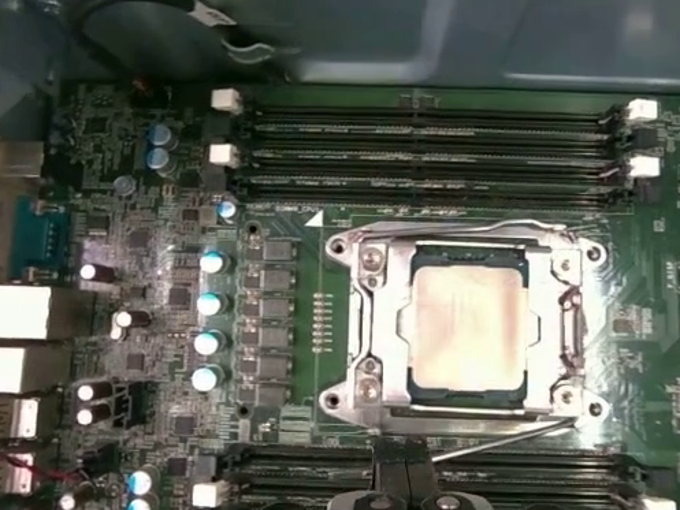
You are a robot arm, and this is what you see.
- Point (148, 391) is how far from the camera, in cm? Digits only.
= 19.9
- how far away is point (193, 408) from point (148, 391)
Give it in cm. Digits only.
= 1.8
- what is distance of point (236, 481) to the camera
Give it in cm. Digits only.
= 18.6
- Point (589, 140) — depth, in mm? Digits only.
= 197
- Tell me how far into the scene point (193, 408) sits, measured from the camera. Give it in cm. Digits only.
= 19.8
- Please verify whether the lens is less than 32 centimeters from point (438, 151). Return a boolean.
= true
